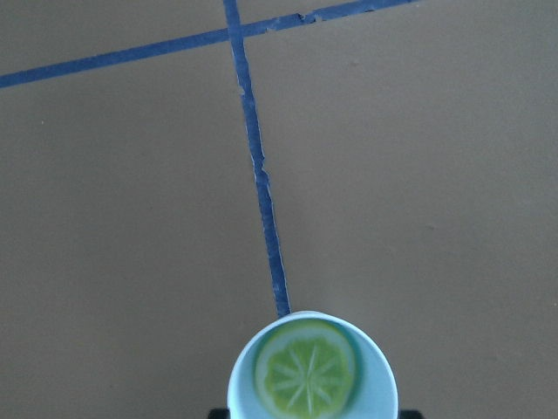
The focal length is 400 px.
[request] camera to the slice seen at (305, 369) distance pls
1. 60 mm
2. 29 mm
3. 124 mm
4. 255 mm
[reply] 4
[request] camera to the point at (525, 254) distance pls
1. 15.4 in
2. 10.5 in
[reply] 2
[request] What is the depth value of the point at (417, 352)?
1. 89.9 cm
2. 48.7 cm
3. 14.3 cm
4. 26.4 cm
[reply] 4
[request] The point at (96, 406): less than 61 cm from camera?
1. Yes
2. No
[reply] 1
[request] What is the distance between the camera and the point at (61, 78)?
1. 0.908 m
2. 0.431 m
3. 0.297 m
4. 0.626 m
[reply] 3
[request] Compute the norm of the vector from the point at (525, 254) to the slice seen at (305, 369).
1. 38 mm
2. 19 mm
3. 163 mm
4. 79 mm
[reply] 3
